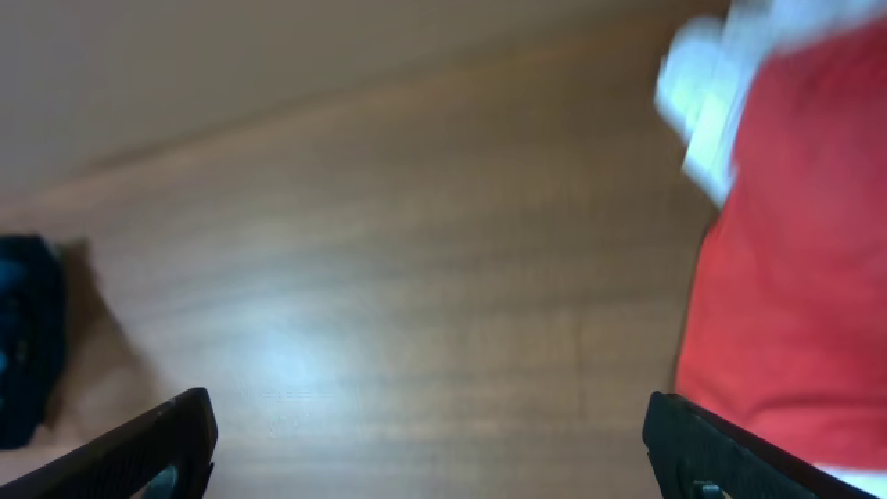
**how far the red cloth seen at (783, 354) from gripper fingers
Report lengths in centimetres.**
35.6 centimetres

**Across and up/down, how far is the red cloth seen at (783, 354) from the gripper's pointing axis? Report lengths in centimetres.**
right: 25.8 centimetres, down: 14.0 centimetres

